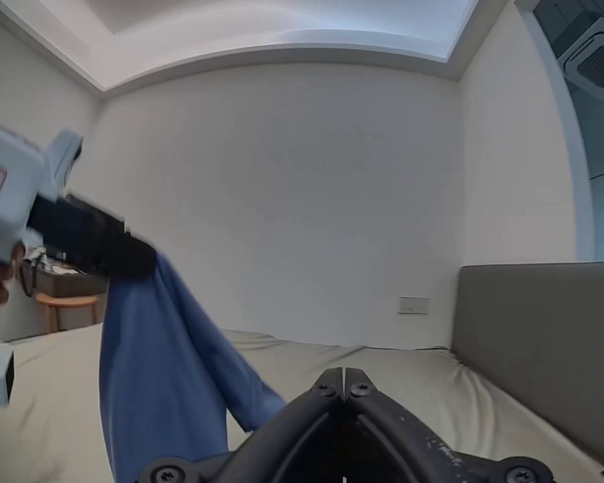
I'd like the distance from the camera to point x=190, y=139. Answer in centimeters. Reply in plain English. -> Point x=190, y=139 is at a depth of 163.5 centimeters.
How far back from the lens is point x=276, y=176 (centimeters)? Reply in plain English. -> Point x=276, y=176 has a depth from the camera of 150.2 centimeters.
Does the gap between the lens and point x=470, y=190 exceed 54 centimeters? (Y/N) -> Y
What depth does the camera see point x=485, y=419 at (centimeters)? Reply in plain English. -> The camera is separated from point x=485, y=419 by 49.9 centimeters.
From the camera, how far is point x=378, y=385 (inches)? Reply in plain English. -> Relative to the camera, point x=378, y=385 sits at a depth of 32.7 inches.
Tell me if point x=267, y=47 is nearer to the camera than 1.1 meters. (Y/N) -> N
